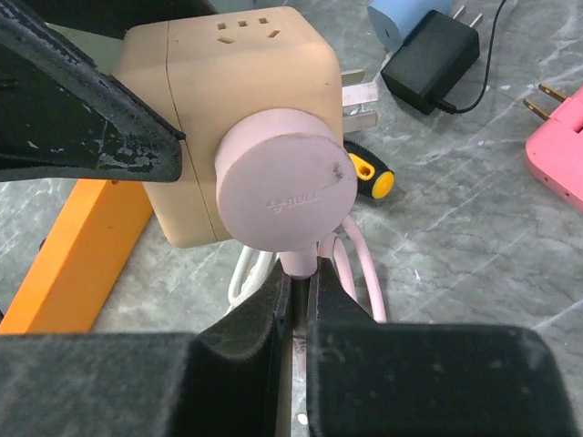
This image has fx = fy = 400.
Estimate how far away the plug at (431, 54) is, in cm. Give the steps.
Physical size ~ 4.0 cm
Endpoints: (404, 43), (466, 69)
Size in pixels = sqrt((466 - 404)**2 + (69 - 43)**2) = 67 px
Depth = focal length * physical size / size in pixels = 400 * 4.0 / 67 = 23.9 cm
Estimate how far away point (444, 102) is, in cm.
22.8
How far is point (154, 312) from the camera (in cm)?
29.7
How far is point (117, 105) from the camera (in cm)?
8.1
